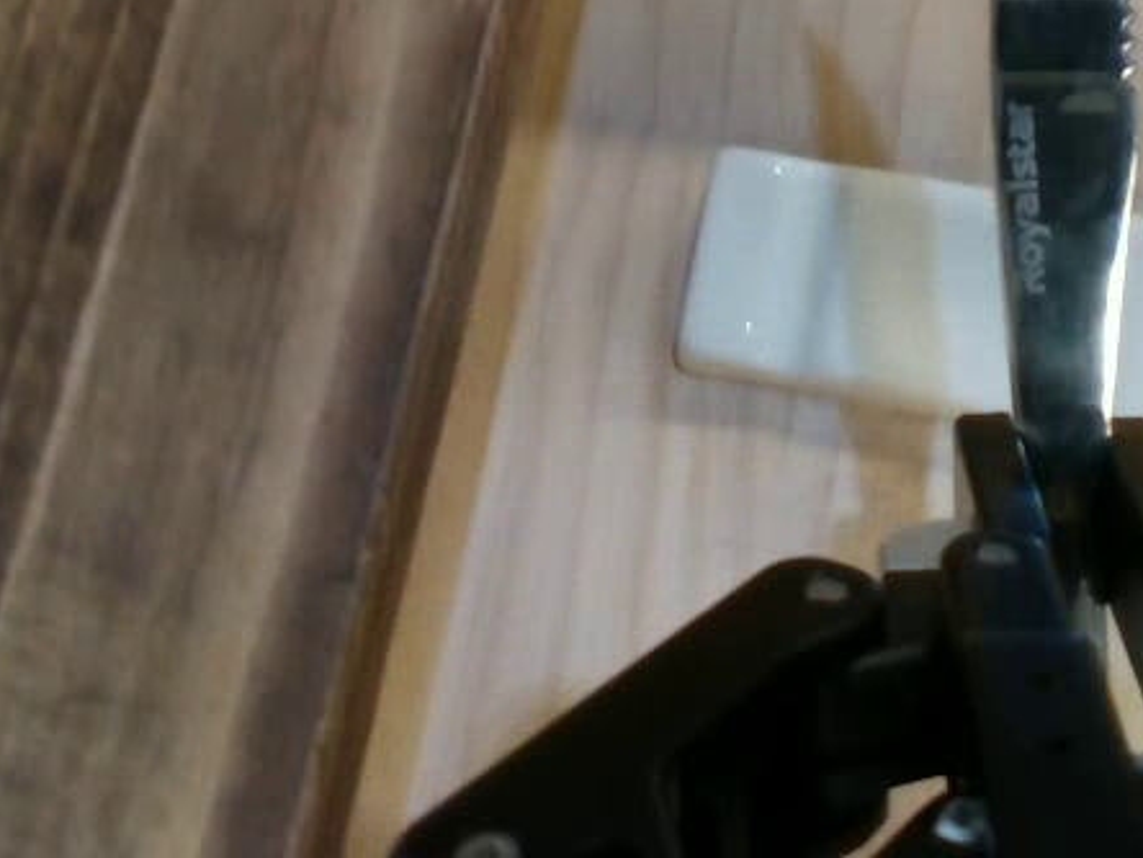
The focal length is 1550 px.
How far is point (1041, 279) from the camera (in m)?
0.166
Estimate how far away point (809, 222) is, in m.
0.302
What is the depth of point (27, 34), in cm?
23.4
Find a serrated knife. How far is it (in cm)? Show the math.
Pixel: (1067, 122)
Opposite edges: (997, 109), (1134, 106)
Apparent span = sqrt((1134 - 997)^2 + (109 - 106)^2) = 137 px
Physical span: about 1.4 cm
Distance = focal length * physical span / apparent span = 1550 * 1.4 / 137 = 15.8 cm
